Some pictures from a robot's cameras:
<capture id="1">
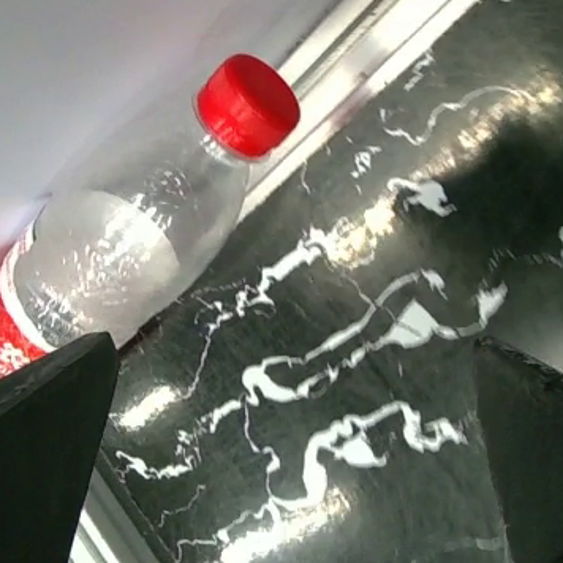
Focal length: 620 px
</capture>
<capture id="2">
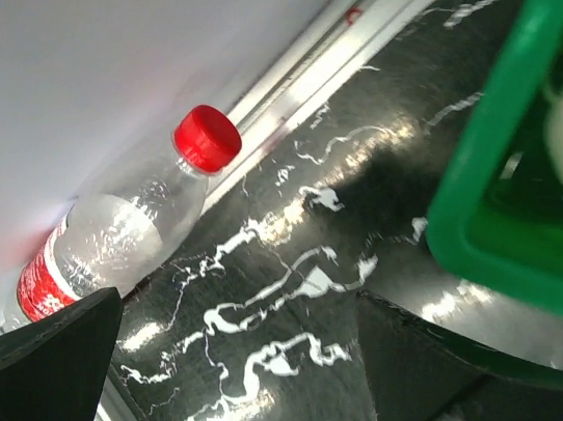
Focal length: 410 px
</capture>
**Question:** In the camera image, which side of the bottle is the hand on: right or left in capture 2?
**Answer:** Right

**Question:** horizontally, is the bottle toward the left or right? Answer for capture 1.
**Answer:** Left

